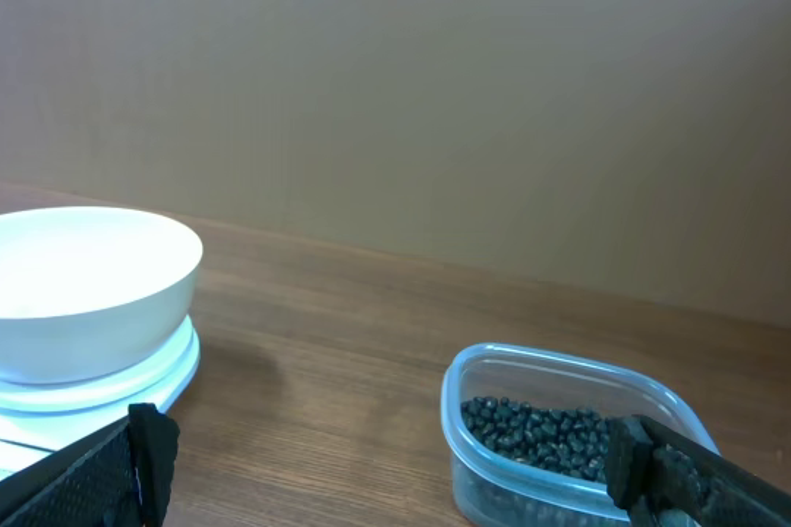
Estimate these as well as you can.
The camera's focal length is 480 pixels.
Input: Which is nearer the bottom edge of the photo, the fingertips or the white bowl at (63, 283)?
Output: the fingertips
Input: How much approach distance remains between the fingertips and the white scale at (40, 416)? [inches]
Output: about 5.9 in
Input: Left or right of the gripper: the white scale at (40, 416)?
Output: left
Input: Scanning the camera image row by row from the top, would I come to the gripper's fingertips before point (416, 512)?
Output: yes
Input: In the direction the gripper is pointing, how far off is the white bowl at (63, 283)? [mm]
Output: about 264 mm
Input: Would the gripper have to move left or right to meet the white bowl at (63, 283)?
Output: left
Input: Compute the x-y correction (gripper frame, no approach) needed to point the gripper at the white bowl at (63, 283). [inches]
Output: 10.5 in to the left / 4.0 in down
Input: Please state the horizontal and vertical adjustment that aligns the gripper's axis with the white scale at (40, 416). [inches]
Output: 8.5 in to the left / 5.3 in down
